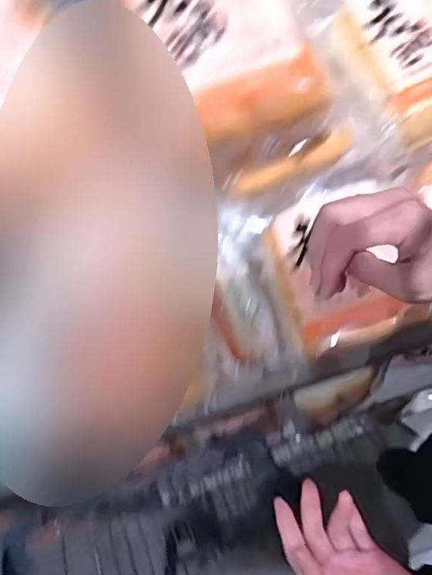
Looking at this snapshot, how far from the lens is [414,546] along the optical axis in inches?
49.01

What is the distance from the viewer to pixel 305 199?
549 mm

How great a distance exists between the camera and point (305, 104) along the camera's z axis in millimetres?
432

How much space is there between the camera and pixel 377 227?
0.346 metres

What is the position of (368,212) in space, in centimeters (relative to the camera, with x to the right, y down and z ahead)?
(10.7, -5.0, 35.4)

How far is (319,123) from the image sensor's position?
1.559 feet

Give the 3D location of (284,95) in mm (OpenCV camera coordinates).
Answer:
(59, -149, 425)

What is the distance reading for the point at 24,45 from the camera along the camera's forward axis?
468 millimetres

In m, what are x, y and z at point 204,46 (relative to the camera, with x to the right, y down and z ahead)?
(-0.002, -0.184, 0.428)

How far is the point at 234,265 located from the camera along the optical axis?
24.08 inches

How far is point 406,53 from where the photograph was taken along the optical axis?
53.9cm

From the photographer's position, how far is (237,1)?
432mm
